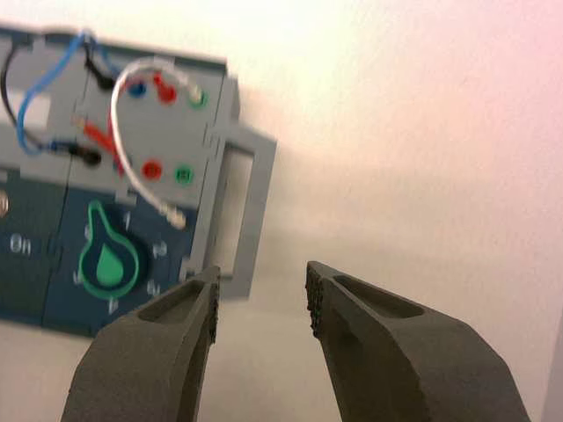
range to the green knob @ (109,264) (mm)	239
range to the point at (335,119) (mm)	361
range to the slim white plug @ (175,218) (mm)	242
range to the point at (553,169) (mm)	376
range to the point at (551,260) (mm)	374
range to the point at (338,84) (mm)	362
